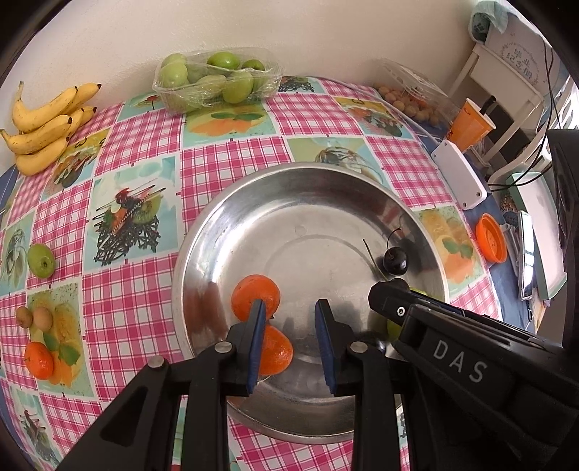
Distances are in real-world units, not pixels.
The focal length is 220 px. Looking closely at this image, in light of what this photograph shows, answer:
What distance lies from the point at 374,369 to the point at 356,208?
181 mm

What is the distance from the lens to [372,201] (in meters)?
0.211

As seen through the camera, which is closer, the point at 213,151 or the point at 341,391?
the point at 341,391

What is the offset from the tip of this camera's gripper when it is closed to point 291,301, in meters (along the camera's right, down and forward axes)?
(0.002, 0.009, 0.050)

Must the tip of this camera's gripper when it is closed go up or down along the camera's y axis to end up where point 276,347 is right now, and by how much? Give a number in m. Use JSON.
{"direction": "down", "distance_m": 0.029}

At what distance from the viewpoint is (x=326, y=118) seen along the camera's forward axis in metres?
0.281

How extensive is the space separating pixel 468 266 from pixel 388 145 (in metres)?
0.213

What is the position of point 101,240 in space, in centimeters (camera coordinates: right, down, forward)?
(-19.1, -0.9, 16.7)

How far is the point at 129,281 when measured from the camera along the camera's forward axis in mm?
160

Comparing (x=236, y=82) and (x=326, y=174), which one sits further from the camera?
(x=236, y=82)

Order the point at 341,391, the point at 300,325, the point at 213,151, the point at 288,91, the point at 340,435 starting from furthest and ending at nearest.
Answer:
the point at 288,91
the point at 213,151
the point at 300,325
the point at 340,435
the point at 341,391

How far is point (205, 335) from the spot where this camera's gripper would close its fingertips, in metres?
0.066

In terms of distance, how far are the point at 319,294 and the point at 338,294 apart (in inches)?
0.70

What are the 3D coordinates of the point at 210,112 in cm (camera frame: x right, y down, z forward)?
(-10.9, -19.1, 25.4)

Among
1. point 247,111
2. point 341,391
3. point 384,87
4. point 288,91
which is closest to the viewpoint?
point 341,391

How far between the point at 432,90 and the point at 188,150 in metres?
0.444

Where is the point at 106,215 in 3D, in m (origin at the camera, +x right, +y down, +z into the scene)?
(-0.195, -0.037, 0.177)

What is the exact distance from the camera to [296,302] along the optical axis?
18.1 cm

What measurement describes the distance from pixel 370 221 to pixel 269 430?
8.17 inches

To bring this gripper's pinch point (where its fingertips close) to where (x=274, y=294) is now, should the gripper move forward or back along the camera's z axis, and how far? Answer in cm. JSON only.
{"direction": "forward", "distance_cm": 2.0}

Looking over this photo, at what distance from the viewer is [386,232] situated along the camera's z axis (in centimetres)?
21.5

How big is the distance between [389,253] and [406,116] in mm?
309

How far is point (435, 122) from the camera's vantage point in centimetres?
35.9

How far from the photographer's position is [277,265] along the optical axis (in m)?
0.190

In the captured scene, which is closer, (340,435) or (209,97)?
(340,435)

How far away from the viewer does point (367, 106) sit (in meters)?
0.336

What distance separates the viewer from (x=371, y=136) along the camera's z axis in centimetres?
28.6
